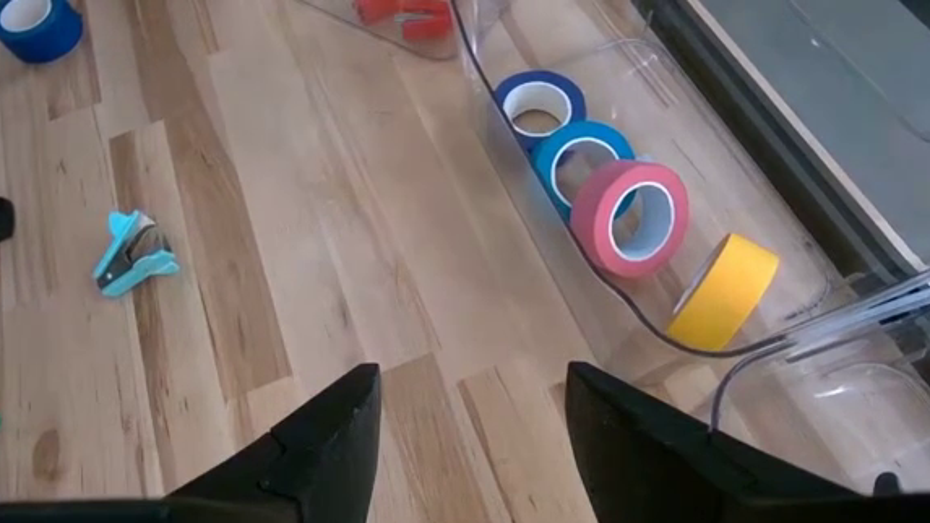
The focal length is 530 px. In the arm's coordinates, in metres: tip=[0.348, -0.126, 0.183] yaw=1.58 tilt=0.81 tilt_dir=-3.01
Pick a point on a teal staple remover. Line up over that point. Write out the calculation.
Teal staple remover: pixel (137, 259)
Where the gripper would land: (493, 480)
Error right in the image ~ -0.224 m
Error up in the image ~ 0.135 m
Image right, in the arm's axes = (cos(yaw), sin(yaw)) = (cos(1.58), sin(1.58)) = (-0.009, 1.000)
Image up, in the arm's axes = (-sin(yaw), cos(yaw)) = (-1.000, -0.009)
Move = error right * image right + error up * image up = -0.224 * (-0.009, 1.000) + 0.135 * (-1.000, -0.009) = (-0.133, -0.225) m
Goal = tip + move = (0.348, -0.126) + (-0.133, -0.225) = (0.215, -0.351) m
Length of the move = sqrt((-0.133)**2 + (-0.225)**2) = 0.261 m
Lined up before the move (within 0.02 m)? 0.261 >= 0.02, so no
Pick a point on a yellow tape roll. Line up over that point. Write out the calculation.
Yellow tape roll: pixel (724, 293)
Where the gripper would land: (493, 480)
Error right in the image ~ 0.112 m
Error up in the image ~ 0.075 m
Image right, in the arm's axes = (cos(yaw), sin(yaw)) = (cos(1.58), sin(1.58)) = (-0.009, 1.000)
Image up, in the arm's axes = (-sin(yaw), cos(yaw)) = (-1.000, -0.009)
Move = error right * image right + error up * image up = 0.112 * (-0.009, 1.000) + 0.075 * (-1.000, -0.009) = (-0.076, 0.111) m
Goal = tip + move = (0.348, -0.126) + (-0.076, 0.111) = (0.272, -0.015) m
Length of the move = sqrt((-0.076)**2 + 0.111**2) = 0.135 m
Lined up before the move (within 0.02 m)? 0.135 >= 0.02, so no
